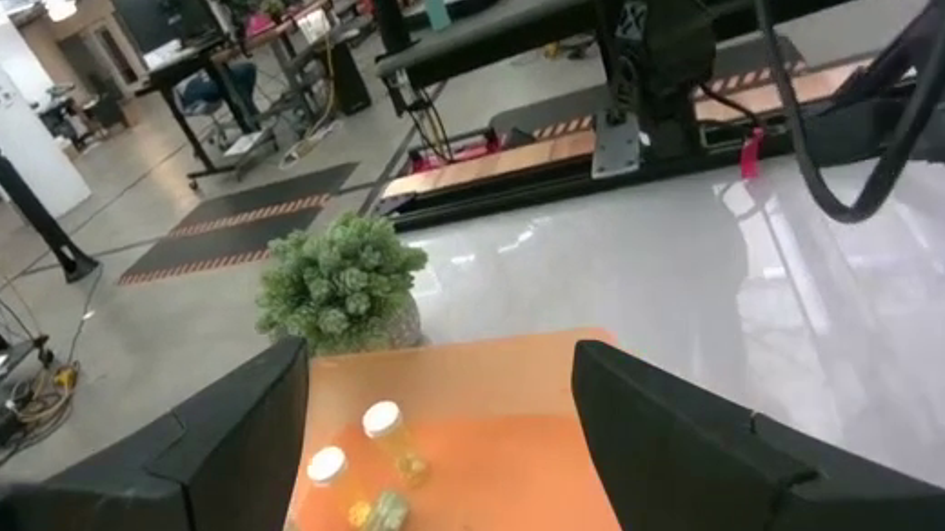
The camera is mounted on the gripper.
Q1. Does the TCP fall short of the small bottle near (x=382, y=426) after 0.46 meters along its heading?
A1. no

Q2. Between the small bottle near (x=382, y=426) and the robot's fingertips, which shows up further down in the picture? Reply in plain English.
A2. In the picture, the small bottle near (x=382, y=426) appears further down.

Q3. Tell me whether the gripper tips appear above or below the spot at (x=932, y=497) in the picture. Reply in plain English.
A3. In the picture, the gripper tips are above the spot at (x=932, y=497).

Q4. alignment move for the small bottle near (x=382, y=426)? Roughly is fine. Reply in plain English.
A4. 0.02 meters left and 0.18 meters down, roughly.

